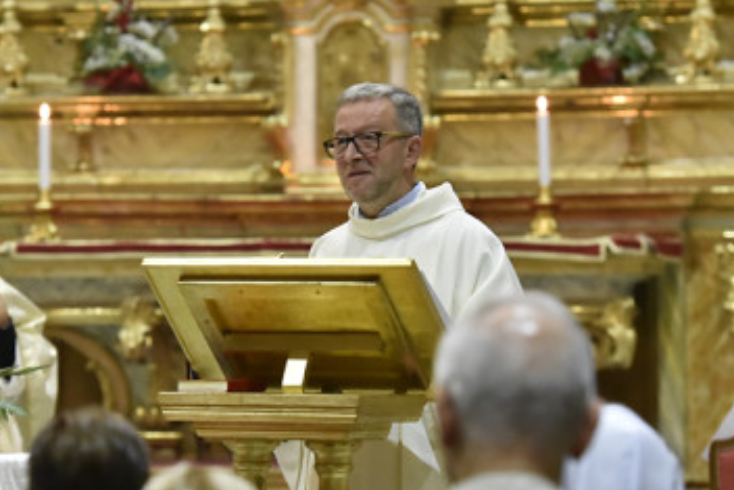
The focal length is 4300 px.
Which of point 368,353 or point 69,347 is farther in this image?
point 69,347

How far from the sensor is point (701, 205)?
17.1 meters

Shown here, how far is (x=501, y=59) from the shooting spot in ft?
58.2

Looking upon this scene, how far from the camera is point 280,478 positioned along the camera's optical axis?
1625cm

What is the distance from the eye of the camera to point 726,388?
17.0 meters

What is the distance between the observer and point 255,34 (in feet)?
61.3

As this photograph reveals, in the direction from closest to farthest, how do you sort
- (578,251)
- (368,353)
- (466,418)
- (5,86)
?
(466,418)
(368,353)
(578,251)
(5,86)

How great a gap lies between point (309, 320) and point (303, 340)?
104 mm

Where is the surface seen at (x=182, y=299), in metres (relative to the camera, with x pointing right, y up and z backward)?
(-0.38, -0.11, -8.93)

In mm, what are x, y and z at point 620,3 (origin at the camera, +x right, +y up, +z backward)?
(1042, 995, -17684)

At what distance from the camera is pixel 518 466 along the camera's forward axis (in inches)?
197

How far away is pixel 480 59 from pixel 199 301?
944cm

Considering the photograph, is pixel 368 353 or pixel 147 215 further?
pixel 147 215

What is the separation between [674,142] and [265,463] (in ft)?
28.9

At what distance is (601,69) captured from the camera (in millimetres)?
17441

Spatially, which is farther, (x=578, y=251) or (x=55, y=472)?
(x=578, y=251)

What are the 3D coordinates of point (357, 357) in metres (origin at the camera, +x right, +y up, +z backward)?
(-0.02, -0.23, -8.91)

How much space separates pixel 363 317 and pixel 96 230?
944 cm

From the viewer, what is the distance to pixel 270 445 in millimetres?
8852

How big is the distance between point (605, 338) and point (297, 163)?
2.06 meters

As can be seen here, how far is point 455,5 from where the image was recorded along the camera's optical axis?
17977mm

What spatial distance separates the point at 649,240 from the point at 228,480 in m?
11.2

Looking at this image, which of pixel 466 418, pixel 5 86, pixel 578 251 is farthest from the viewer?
pixel 5 86
